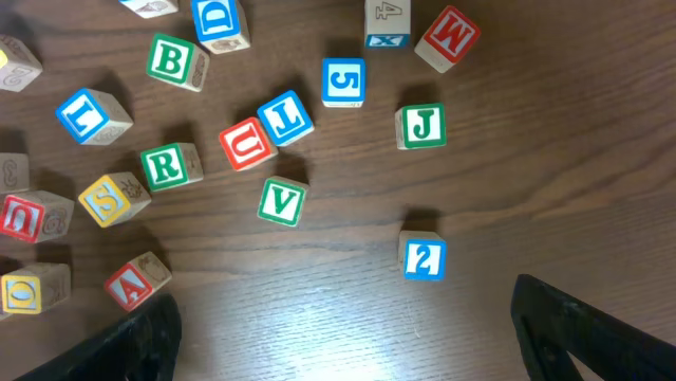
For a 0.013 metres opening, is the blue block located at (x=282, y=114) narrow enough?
no
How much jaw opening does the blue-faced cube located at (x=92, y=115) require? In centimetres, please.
roughly 4.1 centimetres
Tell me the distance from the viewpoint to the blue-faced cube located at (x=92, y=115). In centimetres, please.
roughly 24.6 centimetres
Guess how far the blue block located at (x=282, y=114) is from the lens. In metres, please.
roughly 0.244 metres
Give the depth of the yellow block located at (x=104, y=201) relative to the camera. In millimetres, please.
roughly 252 millimetres
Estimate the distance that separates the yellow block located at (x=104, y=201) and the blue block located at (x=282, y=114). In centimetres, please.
roughly 14.8 centimetres
